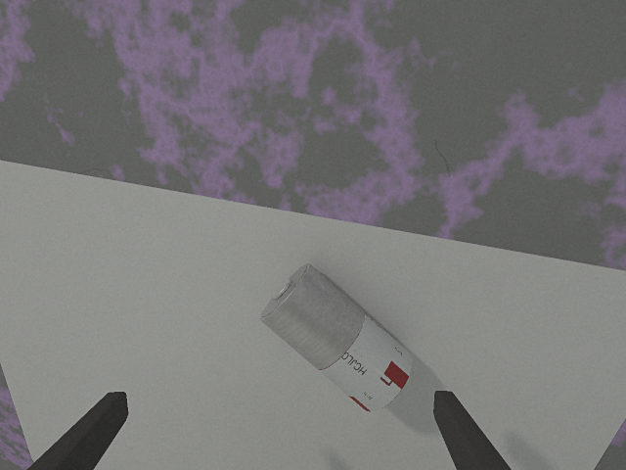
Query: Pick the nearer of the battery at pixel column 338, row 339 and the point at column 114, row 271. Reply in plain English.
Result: Checking the battery at pixel column 338, row 339 against the point at column 114, row 271, the one with less depth is the battery at pixel column 338, row 339.
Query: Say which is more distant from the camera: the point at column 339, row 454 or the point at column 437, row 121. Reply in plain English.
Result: As for the point at column 339, row 454 and the point at column 437, row 121, the farther away is the point at column 339, row 454.
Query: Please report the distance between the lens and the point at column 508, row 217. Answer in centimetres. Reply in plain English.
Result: In this image, the depth of the point at column 508, row 217 is roughly 12.4 centimeters.
